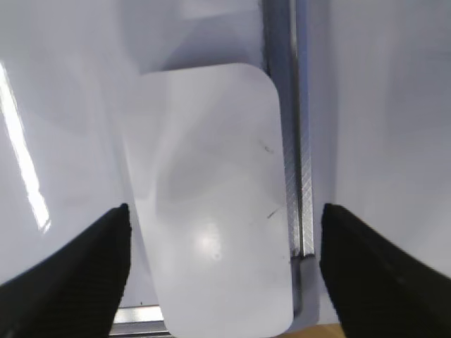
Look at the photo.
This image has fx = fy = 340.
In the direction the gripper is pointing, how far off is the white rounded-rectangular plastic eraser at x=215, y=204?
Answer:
Approx. 0.019 m.
